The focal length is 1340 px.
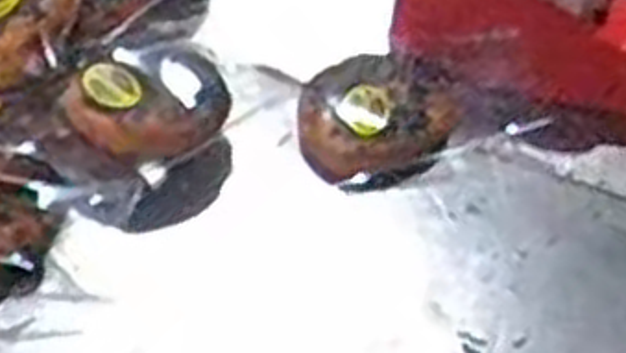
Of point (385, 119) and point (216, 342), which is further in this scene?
point (385, 119)

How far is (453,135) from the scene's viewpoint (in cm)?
89.2

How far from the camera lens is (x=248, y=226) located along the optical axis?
0.855 metres

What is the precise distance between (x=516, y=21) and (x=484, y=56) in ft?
0.100

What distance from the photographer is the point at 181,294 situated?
2.708 feet

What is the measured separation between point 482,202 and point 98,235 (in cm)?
24.6

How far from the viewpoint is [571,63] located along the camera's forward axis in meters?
0.888

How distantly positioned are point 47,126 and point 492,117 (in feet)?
0.955

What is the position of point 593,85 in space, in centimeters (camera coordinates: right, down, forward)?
(18.2, -5.9, 88.6)

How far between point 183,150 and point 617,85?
0.940ft

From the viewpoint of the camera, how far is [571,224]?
862mm

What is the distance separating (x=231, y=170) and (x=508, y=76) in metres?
0.194

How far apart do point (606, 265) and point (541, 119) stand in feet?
0.344

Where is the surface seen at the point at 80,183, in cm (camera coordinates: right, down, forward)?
(-14.5, 0.5, 83.3)

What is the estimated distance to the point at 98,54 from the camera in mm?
837

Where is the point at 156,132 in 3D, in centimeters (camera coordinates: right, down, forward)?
(-9.8, -2.8, 83.4)

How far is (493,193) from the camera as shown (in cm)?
87.2

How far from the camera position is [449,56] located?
0.893 meters

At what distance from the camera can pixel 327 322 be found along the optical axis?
82.0 cm
